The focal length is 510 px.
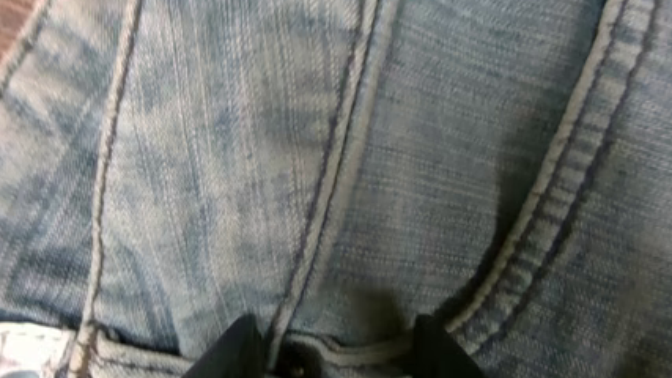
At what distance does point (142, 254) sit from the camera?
0.355ft

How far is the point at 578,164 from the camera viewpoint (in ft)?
0.377

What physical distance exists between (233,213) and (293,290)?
0.021 meters

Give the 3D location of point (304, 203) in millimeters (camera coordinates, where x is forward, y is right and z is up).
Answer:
(108, -7, -3)

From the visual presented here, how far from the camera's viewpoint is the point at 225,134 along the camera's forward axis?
10.6cm

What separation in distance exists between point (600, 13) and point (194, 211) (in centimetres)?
9.8

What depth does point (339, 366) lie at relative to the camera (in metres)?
0.115

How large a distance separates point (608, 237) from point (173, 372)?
4.02 inches

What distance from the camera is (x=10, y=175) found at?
0.341 ft

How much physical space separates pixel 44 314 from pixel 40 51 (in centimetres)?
5.5

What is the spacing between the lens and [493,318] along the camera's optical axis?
0.117 meters

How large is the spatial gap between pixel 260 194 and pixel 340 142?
0.020m

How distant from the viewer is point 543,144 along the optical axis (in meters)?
0.114

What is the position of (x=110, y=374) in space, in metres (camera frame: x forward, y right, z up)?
(0.111, -0.048, -0.039)

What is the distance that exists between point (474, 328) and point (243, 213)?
0.191ft

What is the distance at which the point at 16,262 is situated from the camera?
107 millimetres

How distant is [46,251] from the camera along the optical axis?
107 mm

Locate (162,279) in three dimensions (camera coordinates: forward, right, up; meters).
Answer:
(0.109, -0.037, -0.019)
